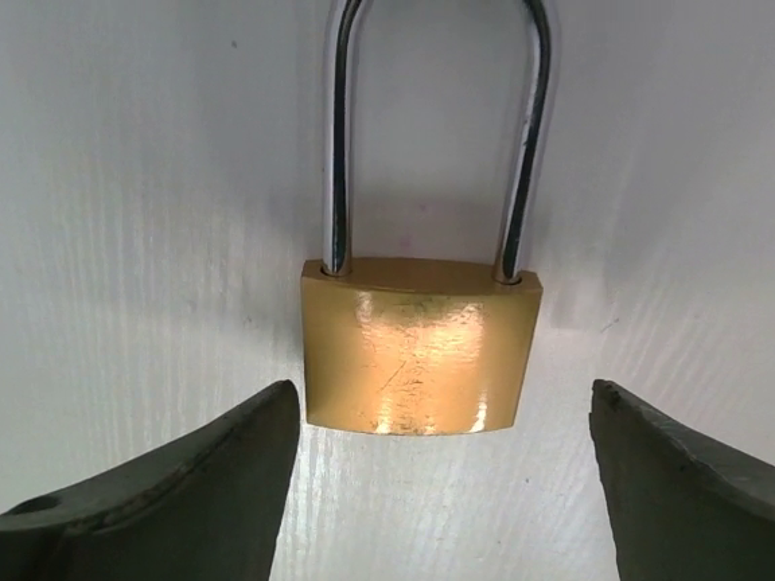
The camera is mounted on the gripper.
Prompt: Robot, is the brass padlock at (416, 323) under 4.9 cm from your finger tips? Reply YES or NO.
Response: YES

